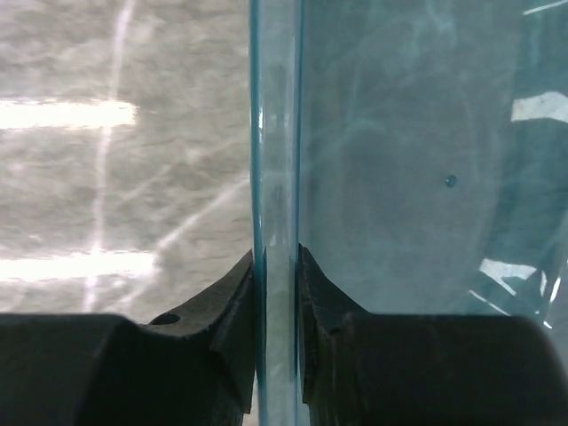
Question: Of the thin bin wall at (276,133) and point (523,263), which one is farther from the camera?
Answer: point (523,263)

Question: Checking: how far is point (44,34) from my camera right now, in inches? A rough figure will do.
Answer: 6in

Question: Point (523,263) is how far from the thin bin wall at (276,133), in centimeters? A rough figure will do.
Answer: 19cm

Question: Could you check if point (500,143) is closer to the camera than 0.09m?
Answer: nope

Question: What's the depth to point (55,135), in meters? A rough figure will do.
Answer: 0.16m

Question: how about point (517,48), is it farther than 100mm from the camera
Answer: yep

